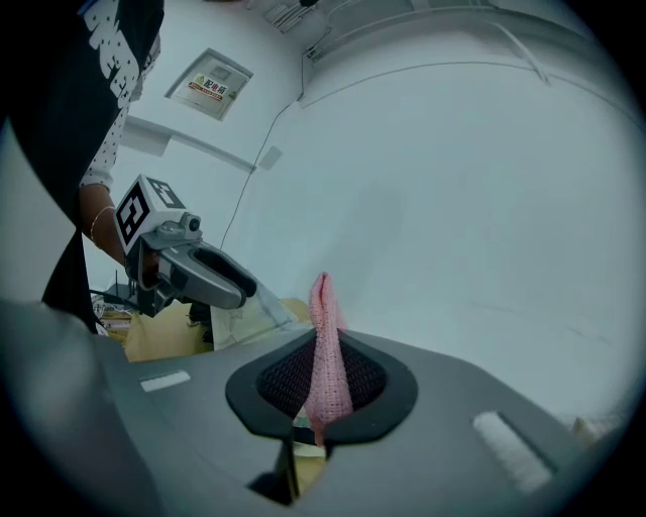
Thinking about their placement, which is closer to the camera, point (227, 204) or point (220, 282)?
point (220, 282)

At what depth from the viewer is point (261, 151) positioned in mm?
1009

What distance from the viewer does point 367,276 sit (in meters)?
0.52

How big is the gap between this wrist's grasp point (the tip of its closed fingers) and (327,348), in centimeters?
2.7

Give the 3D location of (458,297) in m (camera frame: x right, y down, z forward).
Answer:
(0.368, 0.118, 0.331)

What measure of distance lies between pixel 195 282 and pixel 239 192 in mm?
1186

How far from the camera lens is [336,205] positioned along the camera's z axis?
2.120 ft

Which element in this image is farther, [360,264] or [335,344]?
[360,264]

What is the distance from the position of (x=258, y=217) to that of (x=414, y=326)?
3.668 ft

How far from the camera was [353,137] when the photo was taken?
63.9 cm

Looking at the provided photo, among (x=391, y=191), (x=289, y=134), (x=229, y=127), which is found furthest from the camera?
(x=289, y=134)

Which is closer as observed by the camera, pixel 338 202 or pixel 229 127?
pixel 338 202

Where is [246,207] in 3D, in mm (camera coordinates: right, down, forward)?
(-633, -382, 1122)

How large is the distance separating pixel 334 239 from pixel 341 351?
1.832 ft

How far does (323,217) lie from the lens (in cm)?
68.3

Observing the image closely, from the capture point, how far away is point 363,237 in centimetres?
54.5

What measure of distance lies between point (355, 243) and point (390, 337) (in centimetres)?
34.8

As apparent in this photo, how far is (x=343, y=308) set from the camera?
1.829ft

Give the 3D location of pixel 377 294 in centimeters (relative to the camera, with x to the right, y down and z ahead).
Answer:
(17.3, 13.3, 48.5)

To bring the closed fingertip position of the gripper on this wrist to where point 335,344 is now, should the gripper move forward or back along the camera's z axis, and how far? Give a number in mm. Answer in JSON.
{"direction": "back", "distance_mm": 22}

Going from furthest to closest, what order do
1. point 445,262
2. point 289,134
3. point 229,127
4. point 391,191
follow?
point 289,134 → point 229,127 → point 391,191 → point 445,262

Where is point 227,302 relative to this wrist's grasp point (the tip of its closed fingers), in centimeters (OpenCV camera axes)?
(-9.5, -0.3, 3.3)

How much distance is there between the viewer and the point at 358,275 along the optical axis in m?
0.54

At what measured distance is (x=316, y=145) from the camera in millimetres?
804

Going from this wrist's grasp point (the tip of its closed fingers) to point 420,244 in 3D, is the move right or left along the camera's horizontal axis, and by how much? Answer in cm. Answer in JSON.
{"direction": "right", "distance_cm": 29.8}

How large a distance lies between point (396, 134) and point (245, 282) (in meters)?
0.74

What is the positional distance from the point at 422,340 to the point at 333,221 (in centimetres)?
54.5
